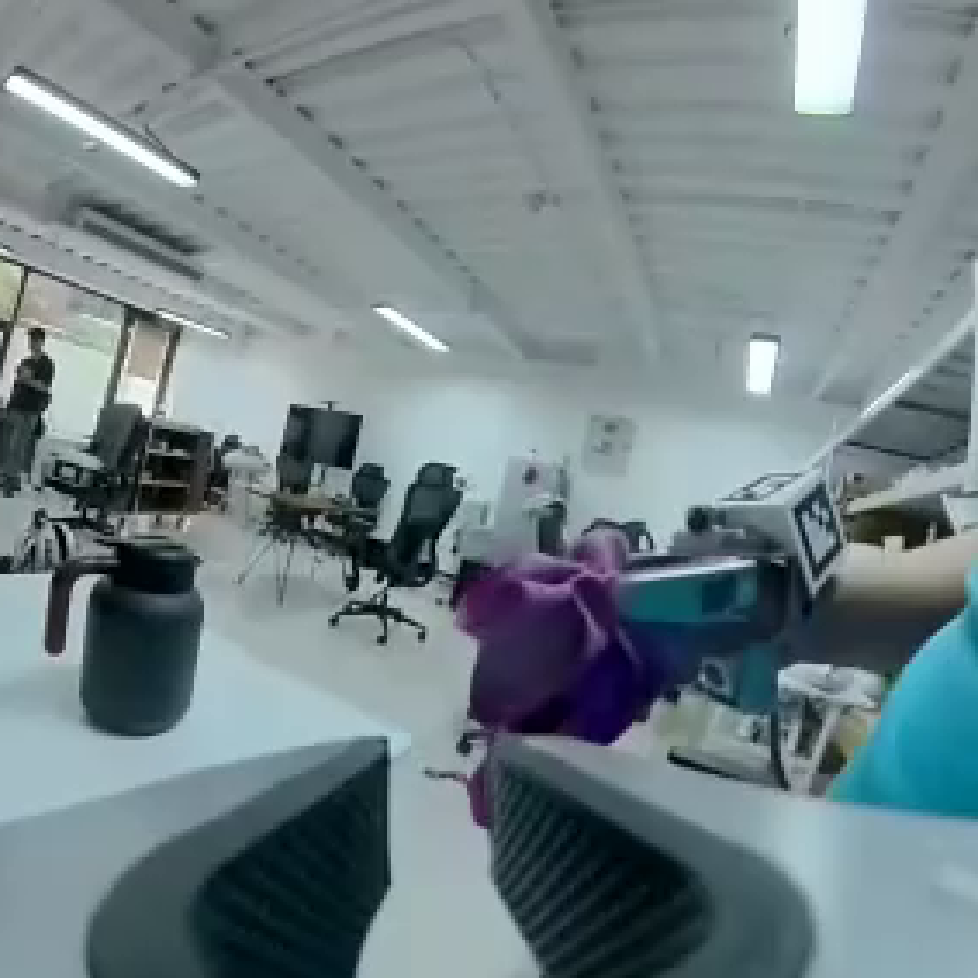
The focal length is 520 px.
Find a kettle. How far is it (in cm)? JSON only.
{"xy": [146, 609], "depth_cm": 52.3}
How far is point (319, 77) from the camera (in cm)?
213.9
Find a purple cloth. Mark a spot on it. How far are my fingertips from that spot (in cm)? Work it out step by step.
Where the fingertips would meet: at (452, 730), depth ~ 11.0 cm
Purple cloth: at (561, 665), depth ~ 27.8 cm
Ahead = object depth - fingertip depth = 27.8 - 11.0 = 16.8 cm
Right of the fingertips ~ 7.3 cm
Down from the fingertips ~ 4.4 cm
Straight-line distance = sqrt(ahead**2 + right**2 + down**2) = sqrt(16.8**2 + 7.3**2 + 4.4**2) = 18.8 cm
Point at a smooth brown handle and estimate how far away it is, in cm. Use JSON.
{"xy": [70, 575], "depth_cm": 47.7}
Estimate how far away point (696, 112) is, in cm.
178.9
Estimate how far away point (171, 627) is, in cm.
54.0
